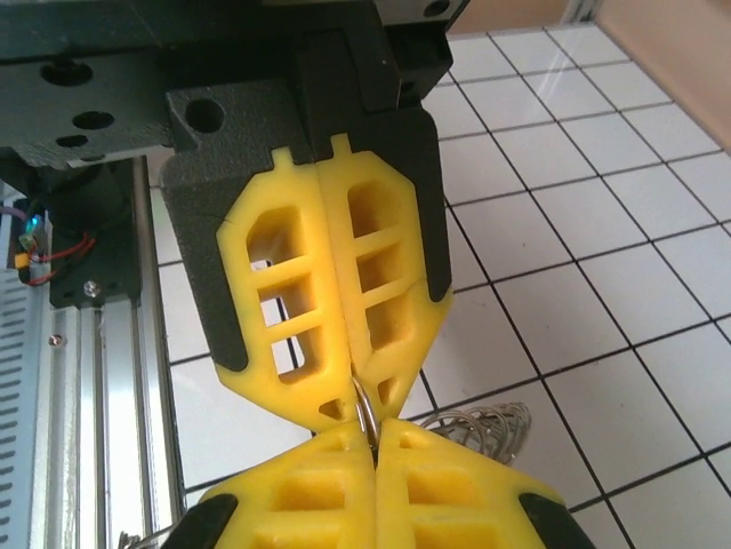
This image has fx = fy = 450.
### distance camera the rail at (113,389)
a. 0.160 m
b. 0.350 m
b.

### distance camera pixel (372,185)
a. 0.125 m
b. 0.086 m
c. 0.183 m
b.

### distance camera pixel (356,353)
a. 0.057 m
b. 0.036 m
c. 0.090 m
c.

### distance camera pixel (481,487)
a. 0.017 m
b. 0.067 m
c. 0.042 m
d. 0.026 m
b.

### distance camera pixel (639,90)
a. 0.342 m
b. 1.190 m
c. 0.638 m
c.

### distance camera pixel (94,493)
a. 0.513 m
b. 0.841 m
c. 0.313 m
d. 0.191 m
c.

